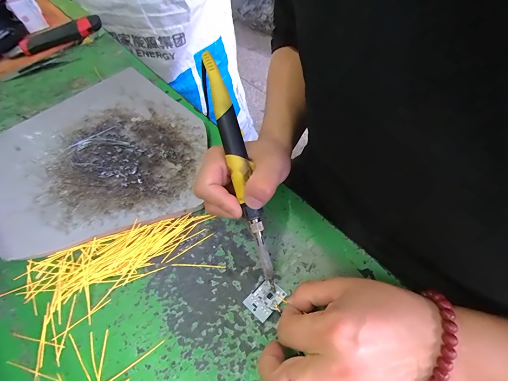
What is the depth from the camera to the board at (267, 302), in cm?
23.8
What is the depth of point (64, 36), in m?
0.465
